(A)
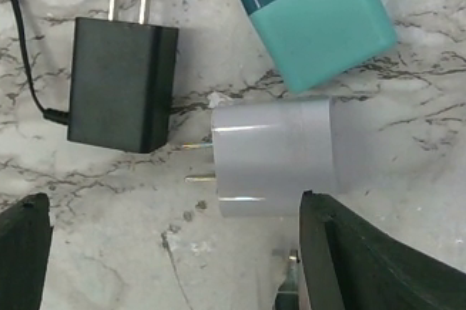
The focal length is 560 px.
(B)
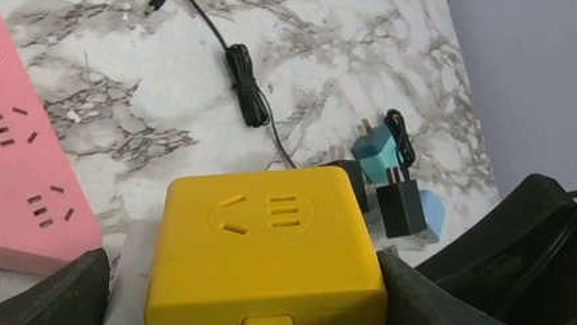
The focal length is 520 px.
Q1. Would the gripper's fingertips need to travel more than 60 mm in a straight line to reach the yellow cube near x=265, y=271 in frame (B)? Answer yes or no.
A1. no

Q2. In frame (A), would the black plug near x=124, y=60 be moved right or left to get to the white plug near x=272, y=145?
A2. right

